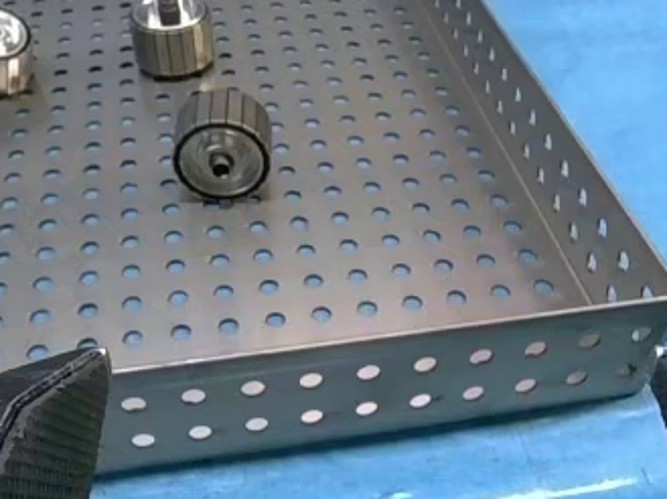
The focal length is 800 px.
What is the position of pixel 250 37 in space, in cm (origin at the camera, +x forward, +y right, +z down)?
(38.4, -4.0, -10.0)

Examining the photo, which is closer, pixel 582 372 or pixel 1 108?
pixel 582 372

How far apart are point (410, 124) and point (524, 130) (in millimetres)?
48

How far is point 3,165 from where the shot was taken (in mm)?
306

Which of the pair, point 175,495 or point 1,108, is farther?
point 1,108

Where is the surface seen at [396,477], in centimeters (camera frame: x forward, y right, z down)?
(21.1, 1.7, 6.1)

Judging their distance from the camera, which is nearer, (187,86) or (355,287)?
(355,287)

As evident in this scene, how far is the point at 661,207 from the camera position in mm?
300

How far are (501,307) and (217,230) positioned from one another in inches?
3.98

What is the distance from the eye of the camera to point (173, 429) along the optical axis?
0.668 ft

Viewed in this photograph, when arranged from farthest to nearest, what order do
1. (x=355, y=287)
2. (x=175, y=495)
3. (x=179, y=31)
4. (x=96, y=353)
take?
(x=179, y=31)
(x=355, y=287)
(x=175, y=495)
(x=96, y=353)

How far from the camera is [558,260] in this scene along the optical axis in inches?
10.52

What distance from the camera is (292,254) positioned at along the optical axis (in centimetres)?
27.2

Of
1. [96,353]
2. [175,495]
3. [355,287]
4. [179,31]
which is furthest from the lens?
[179,31]

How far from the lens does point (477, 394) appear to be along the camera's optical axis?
0.720 feet

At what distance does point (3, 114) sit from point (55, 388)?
0.916ft

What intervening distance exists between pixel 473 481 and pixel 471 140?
0.497 ft

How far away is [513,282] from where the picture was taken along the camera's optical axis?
26.0cm

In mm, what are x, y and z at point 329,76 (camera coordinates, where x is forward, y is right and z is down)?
(358, -2, -76)

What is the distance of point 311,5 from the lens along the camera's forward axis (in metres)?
0.406

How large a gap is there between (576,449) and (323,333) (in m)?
0.079

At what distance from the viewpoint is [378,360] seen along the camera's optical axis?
0.205 m
